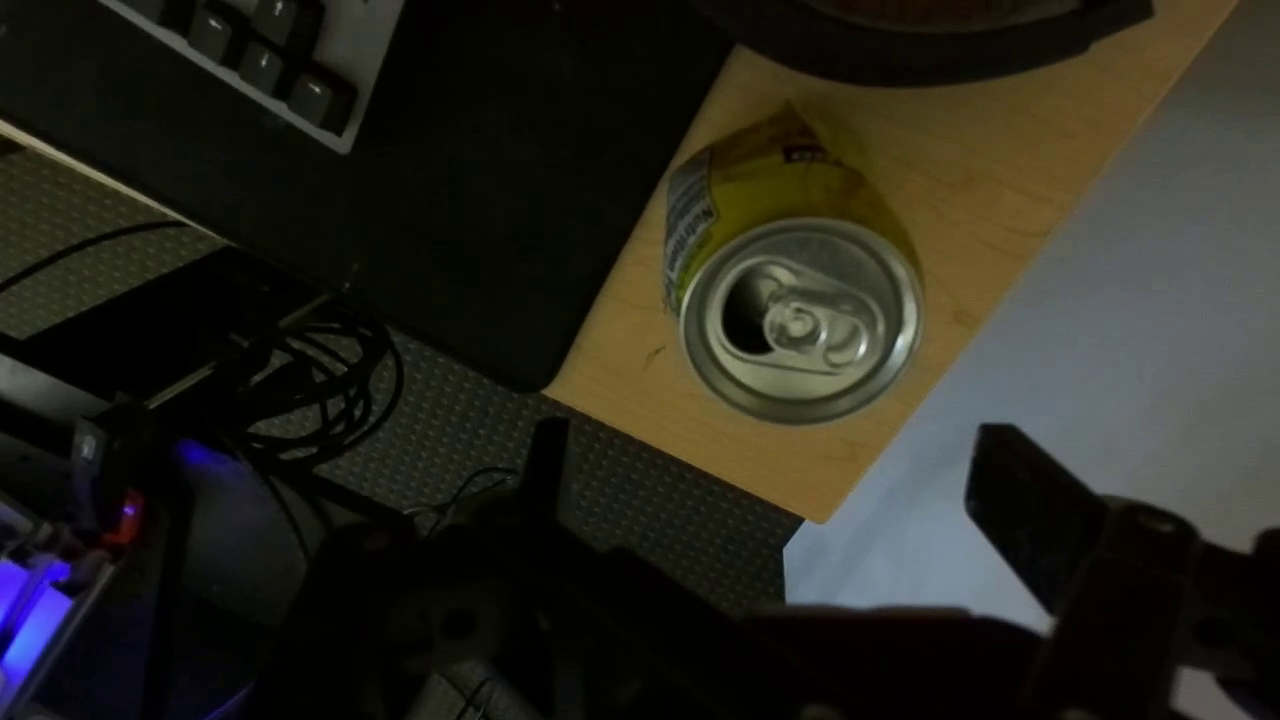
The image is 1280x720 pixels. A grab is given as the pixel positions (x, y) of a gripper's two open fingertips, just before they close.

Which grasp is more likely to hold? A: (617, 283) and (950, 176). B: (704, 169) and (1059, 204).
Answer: A

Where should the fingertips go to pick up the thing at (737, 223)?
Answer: [[632, 294], [947, 237]]

